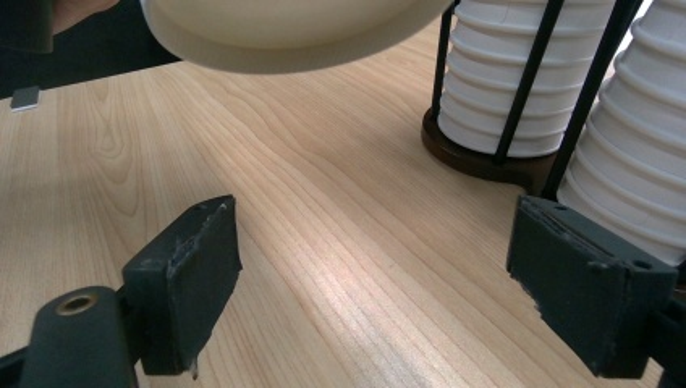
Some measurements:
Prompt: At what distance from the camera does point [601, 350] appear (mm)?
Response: It's 65 millimeters away.

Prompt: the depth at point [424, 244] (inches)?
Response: About 7.4 inches from the camera.

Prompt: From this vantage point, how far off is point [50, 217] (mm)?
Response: Point [50, 217] sits about 213 millimeters away.

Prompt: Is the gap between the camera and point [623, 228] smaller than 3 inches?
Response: nope

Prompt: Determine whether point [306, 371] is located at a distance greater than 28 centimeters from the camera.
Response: nope

